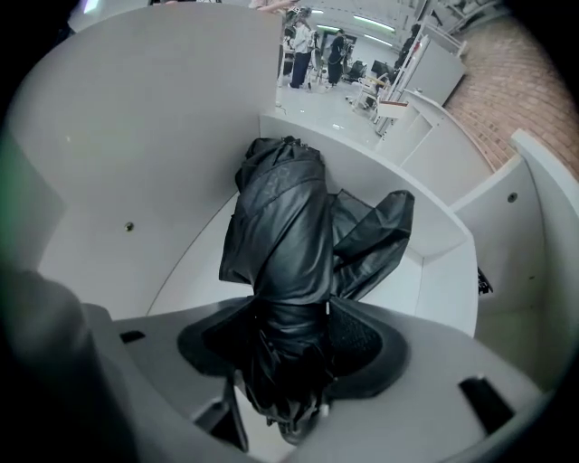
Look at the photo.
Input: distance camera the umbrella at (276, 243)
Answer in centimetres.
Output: 9.2
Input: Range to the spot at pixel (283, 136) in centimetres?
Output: 12.8
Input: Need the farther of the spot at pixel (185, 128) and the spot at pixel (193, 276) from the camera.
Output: spot at pixel (193, 276)
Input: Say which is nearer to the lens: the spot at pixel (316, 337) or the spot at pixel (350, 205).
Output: spot at pixel (316, 337)
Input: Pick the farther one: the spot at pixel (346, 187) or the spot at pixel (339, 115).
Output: spot at pixel (339, 115)
